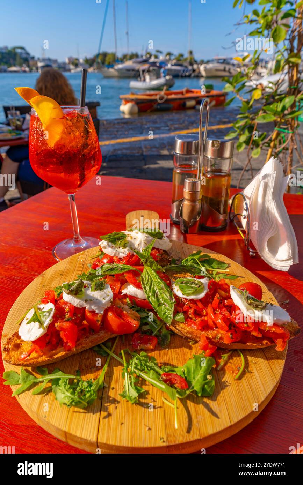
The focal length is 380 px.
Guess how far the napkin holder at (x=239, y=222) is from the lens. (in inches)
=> The napkin holder at (x=239, y=222) sits about 26.0 in away.
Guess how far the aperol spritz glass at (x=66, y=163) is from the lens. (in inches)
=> The aperol spritz glass at (x=66, y=163) sits about 19.6 in away.
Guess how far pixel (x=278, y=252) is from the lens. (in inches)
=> Pixel (x=278, y=252) sits about 21.3 in away.
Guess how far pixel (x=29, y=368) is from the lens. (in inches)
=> Pixel (x=29, y=368) sits about 14.9 in away.
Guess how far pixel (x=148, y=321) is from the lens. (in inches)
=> Pixel (x=148, y=321) sits about 16.9 in away.
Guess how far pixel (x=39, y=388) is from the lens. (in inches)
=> Pixel (x=39, y=388) sits about 14.0 in away.
